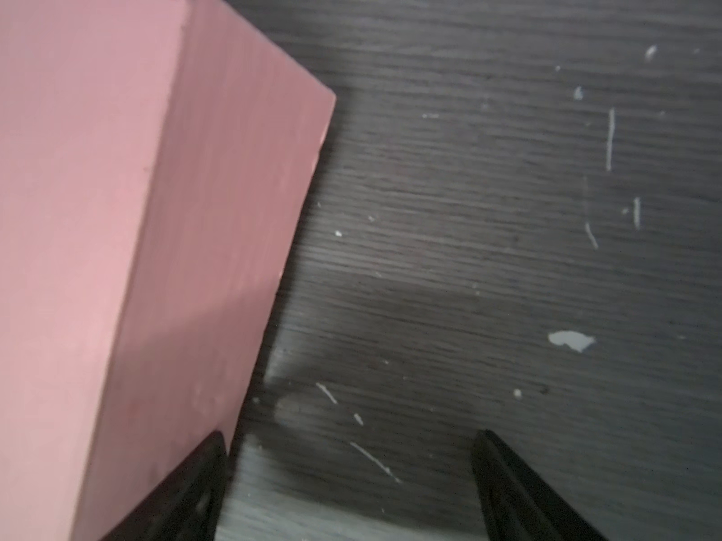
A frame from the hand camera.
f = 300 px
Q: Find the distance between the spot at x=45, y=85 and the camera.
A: 61 millimeters
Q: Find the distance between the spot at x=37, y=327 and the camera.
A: 62 millimeters
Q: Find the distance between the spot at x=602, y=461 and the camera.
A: 96 millimeters
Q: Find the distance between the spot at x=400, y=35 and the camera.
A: 96 millimeters
